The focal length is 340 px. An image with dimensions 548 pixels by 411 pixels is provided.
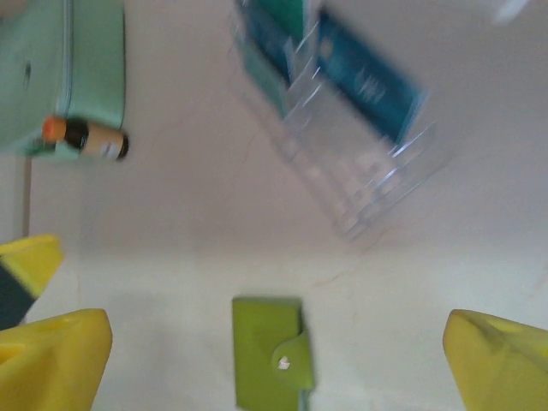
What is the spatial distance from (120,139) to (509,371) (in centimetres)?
49.5

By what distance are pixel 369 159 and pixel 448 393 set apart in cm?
18.5

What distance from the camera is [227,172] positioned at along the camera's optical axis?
373 millimetres

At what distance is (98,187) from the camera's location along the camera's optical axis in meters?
0.521

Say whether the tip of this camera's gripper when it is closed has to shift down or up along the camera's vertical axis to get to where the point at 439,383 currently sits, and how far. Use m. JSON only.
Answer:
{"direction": "down", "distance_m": 0.096}

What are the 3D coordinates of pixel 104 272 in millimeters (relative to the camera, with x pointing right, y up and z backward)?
(-248, -99, -495)

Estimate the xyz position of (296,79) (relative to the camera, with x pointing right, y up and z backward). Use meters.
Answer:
(0.018, 0.095, -0.253)

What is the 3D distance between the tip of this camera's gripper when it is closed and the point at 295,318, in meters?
0.213

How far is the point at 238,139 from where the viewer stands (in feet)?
1.206

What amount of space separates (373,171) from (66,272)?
1.748 feet

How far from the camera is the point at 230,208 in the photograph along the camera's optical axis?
36.7 cm

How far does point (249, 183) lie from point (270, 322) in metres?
0.140

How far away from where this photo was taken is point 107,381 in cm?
47.5

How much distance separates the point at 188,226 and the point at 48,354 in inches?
13.18

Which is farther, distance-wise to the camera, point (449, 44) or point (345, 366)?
point (345, 366)

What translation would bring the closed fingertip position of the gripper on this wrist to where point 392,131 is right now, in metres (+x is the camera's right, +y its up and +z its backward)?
(0.066, 0.075, -0.094)

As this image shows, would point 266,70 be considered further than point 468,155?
Yes

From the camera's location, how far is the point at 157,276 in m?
0.428

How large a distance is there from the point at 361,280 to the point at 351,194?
73mm

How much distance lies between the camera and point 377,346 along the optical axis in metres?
0.270

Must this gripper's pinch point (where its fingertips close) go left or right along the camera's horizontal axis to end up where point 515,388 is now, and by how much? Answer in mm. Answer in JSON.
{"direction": "right", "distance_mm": 48}

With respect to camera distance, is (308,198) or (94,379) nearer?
(94,379)

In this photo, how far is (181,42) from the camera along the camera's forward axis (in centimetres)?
43.4

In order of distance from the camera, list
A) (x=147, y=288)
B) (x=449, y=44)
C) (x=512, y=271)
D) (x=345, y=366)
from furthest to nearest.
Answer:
(x=147, y=288) → (x=345, y=366) → (x=449, y=44) → (x=512, y=271)

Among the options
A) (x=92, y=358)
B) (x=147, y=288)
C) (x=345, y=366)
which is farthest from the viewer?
(x=147, y=288)

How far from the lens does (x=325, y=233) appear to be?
0.992 feet

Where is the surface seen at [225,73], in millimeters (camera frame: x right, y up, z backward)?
(-54, 152, -386)
